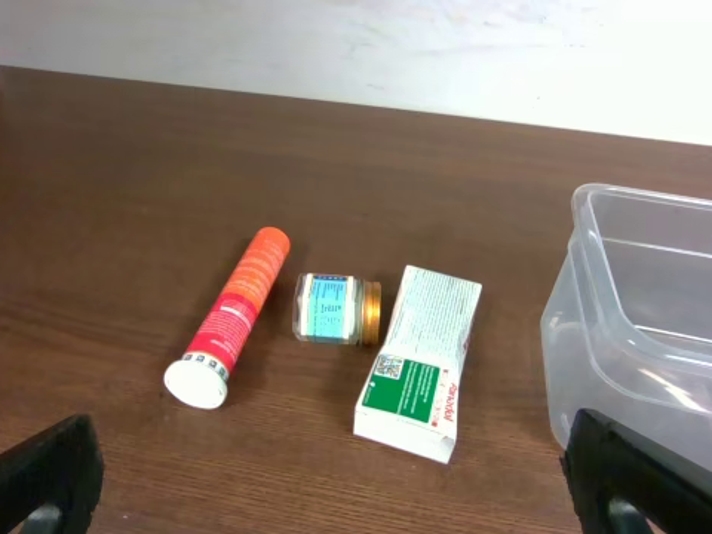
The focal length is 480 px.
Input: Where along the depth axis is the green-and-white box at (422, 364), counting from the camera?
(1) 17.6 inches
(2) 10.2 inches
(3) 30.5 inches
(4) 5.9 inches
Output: 2
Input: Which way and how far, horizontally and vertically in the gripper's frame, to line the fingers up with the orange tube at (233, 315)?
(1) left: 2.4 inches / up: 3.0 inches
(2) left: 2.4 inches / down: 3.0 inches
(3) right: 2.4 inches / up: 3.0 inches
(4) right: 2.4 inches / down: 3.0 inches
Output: 2
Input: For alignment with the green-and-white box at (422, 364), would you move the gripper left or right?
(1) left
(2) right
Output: 2
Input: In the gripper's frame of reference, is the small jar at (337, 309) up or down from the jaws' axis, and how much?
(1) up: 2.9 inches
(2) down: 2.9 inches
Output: 2
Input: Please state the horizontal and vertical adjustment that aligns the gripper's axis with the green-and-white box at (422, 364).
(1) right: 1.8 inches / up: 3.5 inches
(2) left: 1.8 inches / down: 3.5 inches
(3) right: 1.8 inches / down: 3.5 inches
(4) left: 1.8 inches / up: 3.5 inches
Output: 3
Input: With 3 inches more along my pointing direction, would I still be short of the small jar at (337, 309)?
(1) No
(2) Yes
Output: 2
